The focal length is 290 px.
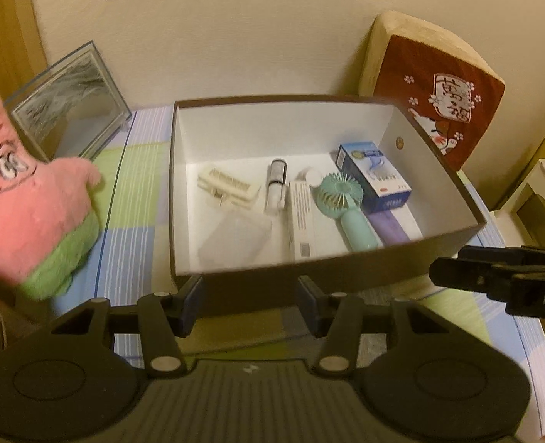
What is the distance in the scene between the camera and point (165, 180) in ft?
1.325

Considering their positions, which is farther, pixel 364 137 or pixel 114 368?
pixel 364 137

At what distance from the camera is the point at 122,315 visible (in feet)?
0.279

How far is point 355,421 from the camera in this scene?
44 millimetres

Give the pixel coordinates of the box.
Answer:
[294,273]

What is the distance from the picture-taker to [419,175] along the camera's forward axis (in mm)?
387

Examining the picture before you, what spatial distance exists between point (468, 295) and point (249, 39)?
1.844 ft

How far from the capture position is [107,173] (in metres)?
0.400

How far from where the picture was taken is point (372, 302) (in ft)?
1.082

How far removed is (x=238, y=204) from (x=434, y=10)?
0.610 meters

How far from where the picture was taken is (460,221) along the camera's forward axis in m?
0.312

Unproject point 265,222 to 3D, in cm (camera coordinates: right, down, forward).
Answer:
(-0.9, 0.2, 38.1)

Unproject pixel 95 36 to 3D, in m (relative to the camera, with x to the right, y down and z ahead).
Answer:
(-0.302, -0.324, 0.353)

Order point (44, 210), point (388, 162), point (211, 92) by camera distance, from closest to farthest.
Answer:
point (44, 210) → point (388, 162) → point (211, 92)

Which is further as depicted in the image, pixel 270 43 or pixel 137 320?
pixel 270 43

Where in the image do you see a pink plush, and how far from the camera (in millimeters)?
[27,198], 202 millimeters

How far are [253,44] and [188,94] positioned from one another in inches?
6.37

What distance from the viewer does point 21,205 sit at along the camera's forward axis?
197 mm

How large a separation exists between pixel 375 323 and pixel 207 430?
68mm
